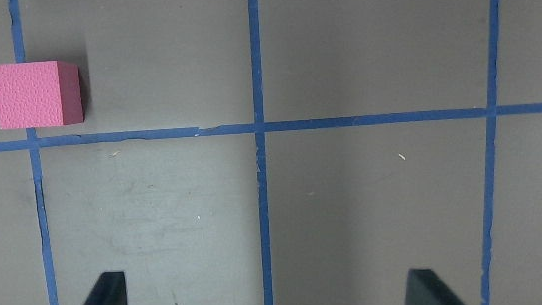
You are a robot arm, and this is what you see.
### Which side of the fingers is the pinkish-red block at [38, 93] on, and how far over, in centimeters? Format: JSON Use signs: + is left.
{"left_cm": 19.4}

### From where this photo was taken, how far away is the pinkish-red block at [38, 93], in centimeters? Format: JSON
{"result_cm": 42.1}

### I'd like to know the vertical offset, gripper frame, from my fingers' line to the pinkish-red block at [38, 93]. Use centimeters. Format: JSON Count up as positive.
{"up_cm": 4.8}

